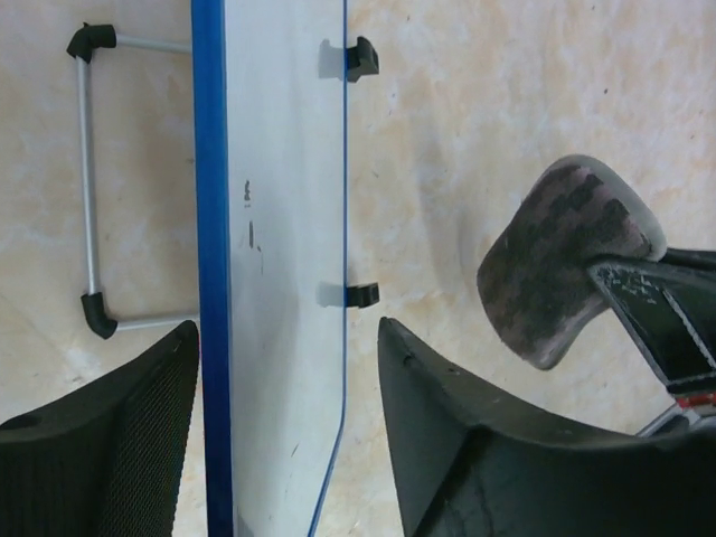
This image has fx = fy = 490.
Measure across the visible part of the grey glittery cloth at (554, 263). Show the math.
Physical size ≈ 11.3 cm
Opposite edges: (494, 326), (628, 188)
Size in the image = √((628 - 494)² + (326 - 188)²) = 192 px
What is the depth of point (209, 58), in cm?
9.0
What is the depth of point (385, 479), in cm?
37.0
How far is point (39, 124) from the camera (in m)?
0.238
